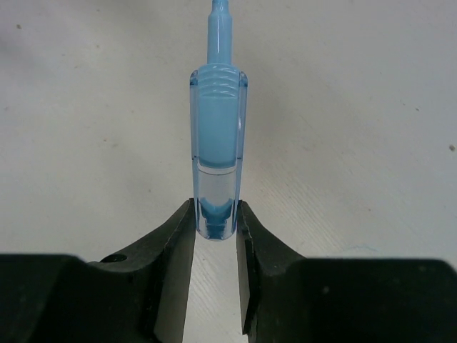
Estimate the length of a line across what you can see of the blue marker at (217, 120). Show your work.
Physical size: about 2.5 cm
Edge pixels: (191, 120), (244, 120)
Apparent size = 244 - 191 = 53 px
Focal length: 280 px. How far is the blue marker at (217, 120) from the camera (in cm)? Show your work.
Distance from the camera = focal length * physical size / apparent size = 280 * 2.5 / 53 = 13.2 cm
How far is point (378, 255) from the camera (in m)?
0.29
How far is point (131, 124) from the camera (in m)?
0.32
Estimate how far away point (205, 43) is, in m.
0.33
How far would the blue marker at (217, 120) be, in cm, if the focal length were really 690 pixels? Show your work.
Distance from the camera = focal length * physical size / apparent size = 690 * 2.5 / 53 = 32.5 cm
